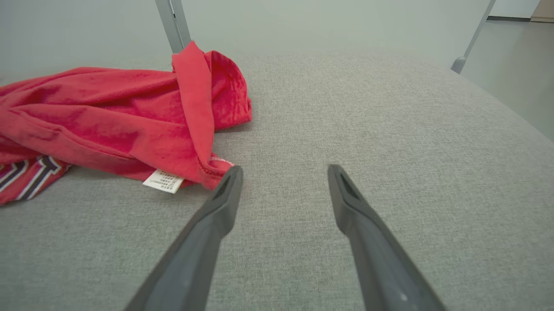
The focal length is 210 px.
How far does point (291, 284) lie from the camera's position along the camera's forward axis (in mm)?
138

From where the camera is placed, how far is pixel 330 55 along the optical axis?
1.257 feet

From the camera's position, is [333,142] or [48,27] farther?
[48,27]

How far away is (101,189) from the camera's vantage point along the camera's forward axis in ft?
0.593

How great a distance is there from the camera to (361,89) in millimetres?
286

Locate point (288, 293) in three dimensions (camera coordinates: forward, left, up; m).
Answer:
(0.135, -0.008, -0.089)

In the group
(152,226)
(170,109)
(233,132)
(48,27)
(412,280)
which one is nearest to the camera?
(412,280)

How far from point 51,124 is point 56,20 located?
31.89 inches

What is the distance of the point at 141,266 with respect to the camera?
14.5cm

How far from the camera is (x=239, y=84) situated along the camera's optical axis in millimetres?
252

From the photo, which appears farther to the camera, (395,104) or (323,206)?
(395,104)

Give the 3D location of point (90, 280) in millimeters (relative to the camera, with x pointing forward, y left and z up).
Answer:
(141, 127, -87)

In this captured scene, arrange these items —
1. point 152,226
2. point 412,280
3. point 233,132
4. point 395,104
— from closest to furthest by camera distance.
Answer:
point 412,280, point 152,226, point 233,132, point 395,104

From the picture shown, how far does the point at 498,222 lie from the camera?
0.160 meters

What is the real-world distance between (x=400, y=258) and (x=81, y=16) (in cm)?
97.9

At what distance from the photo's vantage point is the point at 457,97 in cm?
27.8

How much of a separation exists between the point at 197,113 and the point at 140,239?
104mm

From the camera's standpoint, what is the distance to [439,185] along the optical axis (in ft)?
0.595

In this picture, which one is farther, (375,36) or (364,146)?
(375,36)

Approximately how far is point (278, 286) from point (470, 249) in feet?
0.457

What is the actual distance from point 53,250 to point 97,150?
8.1 cm

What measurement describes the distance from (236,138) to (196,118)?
0.055m

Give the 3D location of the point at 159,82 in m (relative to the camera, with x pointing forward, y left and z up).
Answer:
(0.198, 0.108, 0.067)
